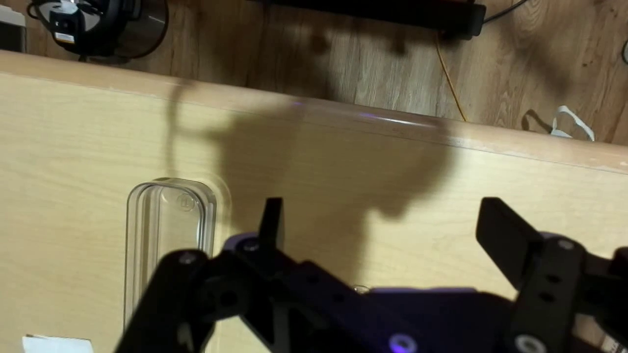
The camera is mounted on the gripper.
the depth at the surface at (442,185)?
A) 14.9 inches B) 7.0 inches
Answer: A
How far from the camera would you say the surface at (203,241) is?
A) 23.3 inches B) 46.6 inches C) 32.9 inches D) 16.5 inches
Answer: D
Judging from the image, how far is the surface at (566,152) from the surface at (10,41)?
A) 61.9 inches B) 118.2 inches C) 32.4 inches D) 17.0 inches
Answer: A
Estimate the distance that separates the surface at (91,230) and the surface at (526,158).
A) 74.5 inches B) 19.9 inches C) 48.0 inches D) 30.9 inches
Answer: B
